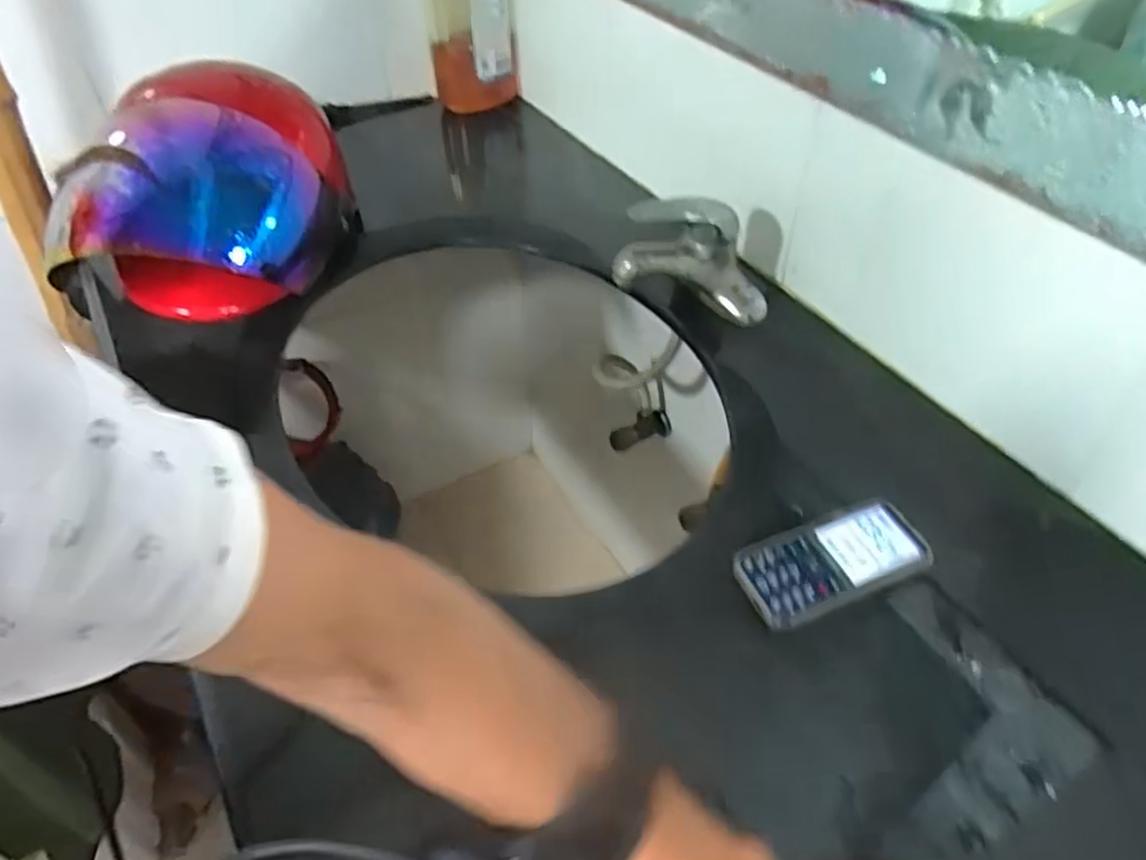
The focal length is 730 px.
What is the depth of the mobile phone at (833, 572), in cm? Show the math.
Edges: (747, 598), (915, 529)
Actual size parallel to the image plane ≈ 12.3 cm
Size in pixels = √((915 - 747)² + (598 - 529)²) = 182 px
Distance from the camera = focal length × actual size / size in pixels = 730 × 12.3 / 182 = 49.3 cm
